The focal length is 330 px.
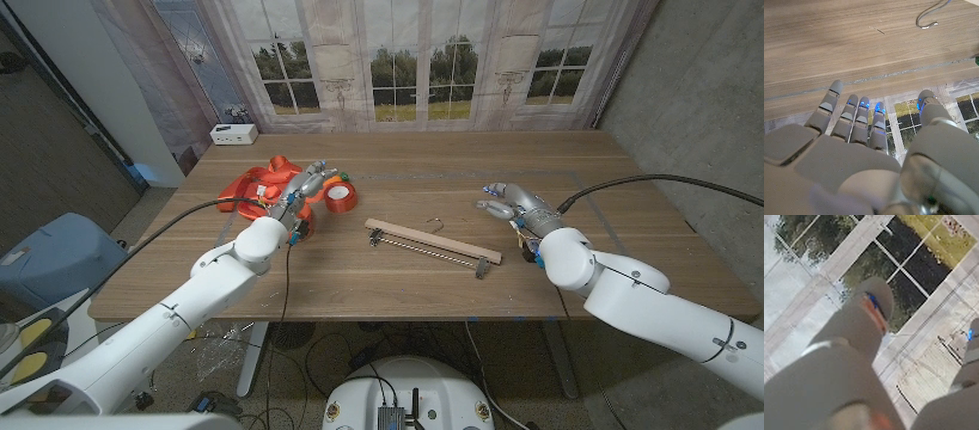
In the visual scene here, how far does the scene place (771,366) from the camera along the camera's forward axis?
67.3 centimetres

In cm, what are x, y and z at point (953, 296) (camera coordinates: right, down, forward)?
(14.5, -4.1, 55.2)

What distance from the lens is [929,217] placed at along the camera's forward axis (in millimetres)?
574

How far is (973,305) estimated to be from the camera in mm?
538

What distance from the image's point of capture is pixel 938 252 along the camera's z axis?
56.5 cm

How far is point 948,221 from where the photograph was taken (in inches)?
22.06

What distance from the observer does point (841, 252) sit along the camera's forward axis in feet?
2.09

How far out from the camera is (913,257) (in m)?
0.58

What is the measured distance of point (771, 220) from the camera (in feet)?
2.29

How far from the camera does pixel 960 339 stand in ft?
1.78
